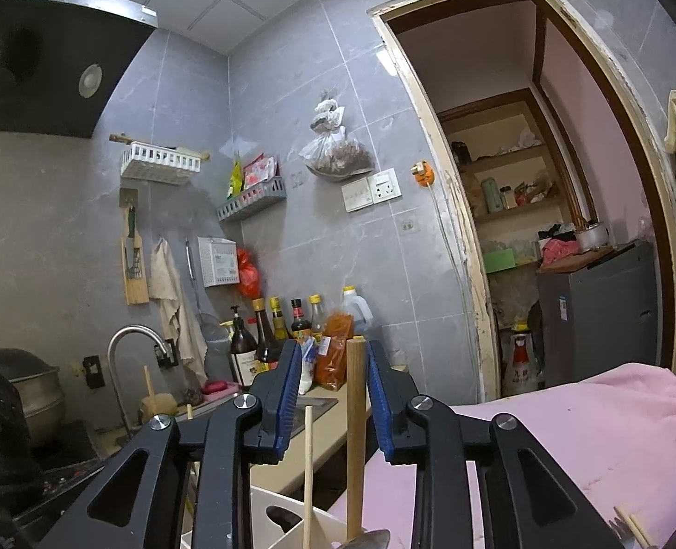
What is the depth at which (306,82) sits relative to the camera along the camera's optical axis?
2.901 ft

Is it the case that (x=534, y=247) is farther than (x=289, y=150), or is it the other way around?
(x=534, y=247)

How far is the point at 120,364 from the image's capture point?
55.9 cm

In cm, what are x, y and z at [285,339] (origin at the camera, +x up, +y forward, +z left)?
(-19.4, 83.0, 15.6)

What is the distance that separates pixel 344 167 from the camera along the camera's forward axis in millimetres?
754

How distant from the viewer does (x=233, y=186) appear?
36.37 inches

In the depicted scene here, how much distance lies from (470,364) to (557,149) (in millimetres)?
1718

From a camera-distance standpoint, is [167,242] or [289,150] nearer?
[167,242]

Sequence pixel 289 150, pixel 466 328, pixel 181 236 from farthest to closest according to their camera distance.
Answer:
1. pixel 289 150
2. pixel 181 236
3. pixel 466 328

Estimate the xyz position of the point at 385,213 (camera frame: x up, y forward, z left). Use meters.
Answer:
(0.170, 0.777, -0.134)

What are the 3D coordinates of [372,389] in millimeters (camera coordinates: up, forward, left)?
(-43, 99, -13)

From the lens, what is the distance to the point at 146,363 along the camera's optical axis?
62.9cm

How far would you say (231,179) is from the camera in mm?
936

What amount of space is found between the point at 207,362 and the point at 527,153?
2.236m

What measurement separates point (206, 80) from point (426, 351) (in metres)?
1.412

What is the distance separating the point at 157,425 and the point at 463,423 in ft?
0.315

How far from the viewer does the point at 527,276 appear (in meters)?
1.656

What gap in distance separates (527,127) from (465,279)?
178.1cm

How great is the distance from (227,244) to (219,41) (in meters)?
1.127

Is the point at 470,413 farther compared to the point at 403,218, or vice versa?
the point at 403,218

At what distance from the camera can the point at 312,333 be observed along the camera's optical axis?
86.4 centimetres

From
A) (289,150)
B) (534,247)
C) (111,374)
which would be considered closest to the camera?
(111,374)

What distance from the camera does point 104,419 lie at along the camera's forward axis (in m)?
0.464
